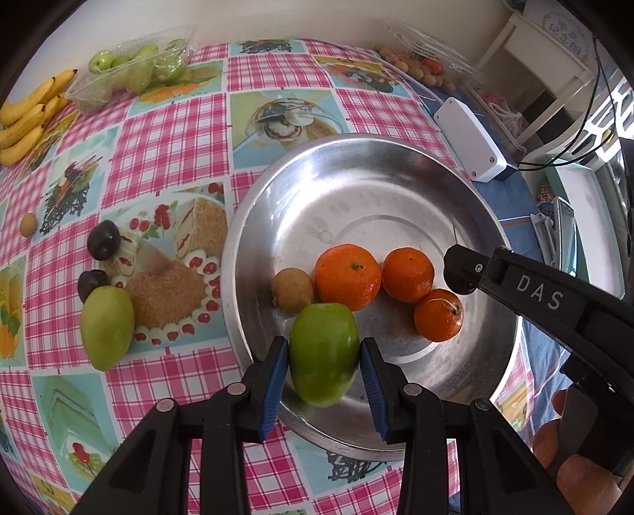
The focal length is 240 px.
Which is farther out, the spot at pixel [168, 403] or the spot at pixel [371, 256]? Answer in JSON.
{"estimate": "spot at pixel [371, 256]"}
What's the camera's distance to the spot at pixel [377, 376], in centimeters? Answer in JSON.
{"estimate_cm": 8.3}
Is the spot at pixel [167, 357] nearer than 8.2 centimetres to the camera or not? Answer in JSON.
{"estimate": false}
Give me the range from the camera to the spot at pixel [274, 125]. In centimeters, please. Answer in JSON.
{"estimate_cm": 19.2}
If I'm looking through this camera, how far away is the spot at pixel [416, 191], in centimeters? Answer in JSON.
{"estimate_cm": 19.8}
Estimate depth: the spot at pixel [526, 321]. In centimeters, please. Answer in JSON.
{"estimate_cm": 20.2}
